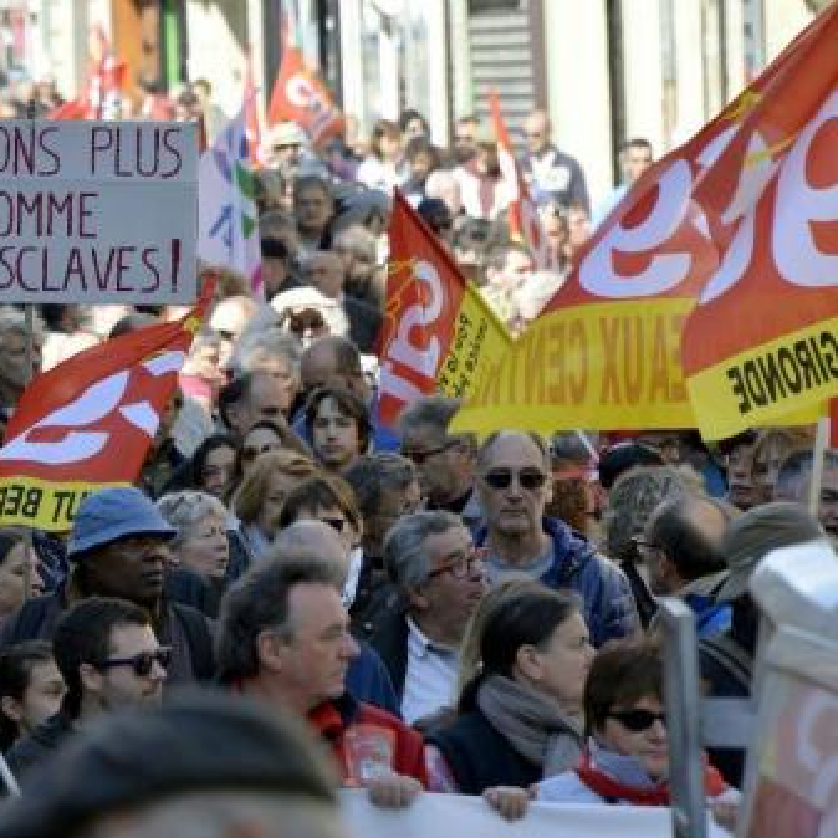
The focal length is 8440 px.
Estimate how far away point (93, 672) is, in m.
15.051
